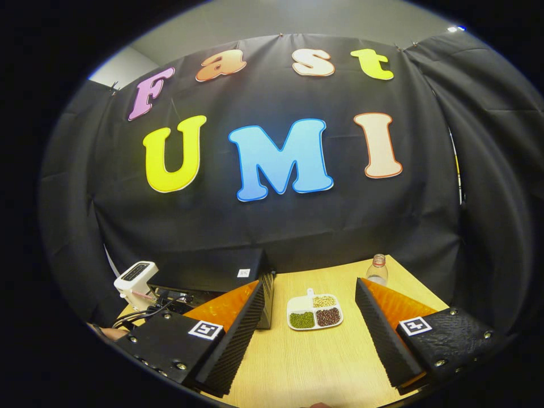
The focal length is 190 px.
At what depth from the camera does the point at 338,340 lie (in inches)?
11.41

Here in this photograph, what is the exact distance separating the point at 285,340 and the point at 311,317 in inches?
4.11

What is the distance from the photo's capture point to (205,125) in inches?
21.60

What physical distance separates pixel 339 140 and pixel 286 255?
1.593 feet

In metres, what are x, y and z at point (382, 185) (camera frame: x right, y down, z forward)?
(0.374, -0.075, 0.535)

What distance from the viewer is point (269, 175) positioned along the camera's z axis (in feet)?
1.87

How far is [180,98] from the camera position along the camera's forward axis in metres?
0.53

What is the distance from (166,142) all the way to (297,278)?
0.76m

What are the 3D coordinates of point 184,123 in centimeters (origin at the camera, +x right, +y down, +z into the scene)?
(-33.7, -33.0, 54.9)

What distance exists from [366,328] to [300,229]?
41.3 centimetres

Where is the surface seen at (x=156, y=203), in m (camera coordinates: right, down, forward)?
(-0.468, -0.007, 0.620)

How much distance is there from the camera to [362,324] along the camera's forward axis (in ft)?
1.04

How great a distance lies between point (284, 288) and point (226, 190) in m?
0.43

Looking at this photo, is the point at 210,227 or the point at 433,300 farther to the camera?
the point at 210,227

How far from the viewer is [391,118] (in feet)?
1.56

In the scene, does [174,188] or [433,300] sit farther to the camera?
[174,188]

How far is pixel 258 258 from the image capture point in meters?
0.48

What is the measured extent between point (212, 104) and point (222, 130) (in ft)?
0.43

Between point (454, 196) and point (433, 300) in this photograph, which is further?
point (454, 196)

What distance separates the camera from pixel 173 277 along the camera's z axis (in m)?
0.42

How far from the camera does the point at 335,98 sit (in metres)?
0.49
